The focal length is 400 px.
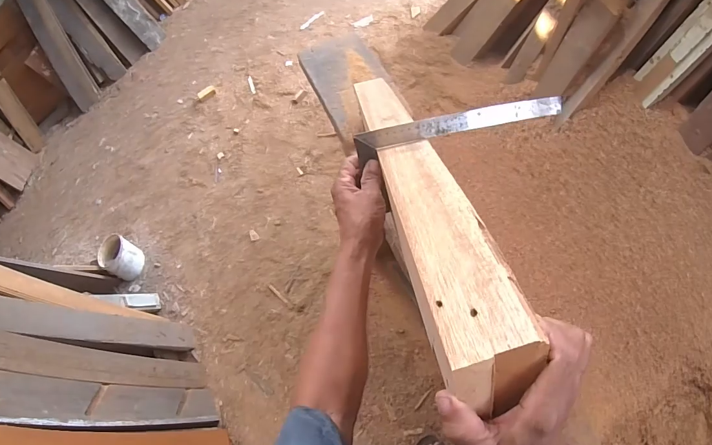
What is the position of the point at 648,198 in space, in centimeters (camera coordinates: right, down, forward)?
(81.8, -8.5, 90.0)

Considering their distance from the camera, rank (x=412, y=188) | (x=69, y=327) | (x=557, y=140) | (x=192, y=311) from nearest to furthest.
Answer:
1. (x=412, y=188)
2. (x=69, y=327)
3. (x=557, y=140)
4. (x=192, y=311)

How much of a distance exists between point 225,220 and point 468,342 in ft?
5.571

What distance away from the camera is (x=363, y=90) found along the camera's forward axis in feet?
2.675

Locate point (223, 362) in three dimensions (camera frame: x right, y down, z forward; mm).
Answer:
(-538, 547, 1459)

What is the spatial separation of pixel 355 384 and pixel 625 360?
0.809 meters

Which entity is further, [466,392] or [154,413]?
[154,413]

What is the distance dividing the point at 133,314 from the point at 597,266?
1.579 m

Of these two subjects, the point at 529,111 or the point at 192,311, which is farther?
the point at 192,311

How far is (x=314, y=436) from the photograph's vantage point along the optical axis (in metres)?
0.347

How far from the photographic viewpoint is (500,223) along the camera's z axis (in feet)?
4.286

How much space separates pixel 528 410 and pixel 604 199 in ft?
3.358

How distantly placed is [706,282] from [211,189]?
1983 mm

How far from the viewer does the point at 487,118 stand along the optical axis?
1.697ft

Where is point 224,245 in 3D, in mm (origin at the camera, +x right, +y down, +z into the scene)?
(-602, 99, 1755)

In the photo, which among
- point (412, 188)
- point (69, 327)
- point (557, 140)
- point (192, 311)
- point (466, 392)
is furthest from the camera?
point (192, 311)

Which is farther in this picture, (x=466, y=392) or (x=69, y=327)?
(x=69, y=327)

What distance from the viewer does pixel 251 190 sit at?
5.965 ft

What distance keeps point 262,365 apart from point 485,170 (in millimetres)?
1147

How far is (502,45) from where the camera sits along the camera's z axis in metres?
1.475

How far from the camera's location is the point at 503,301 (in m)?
0.261

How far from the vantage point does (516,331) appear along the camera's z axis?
0.237 m

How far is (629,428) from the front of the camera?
0.766m
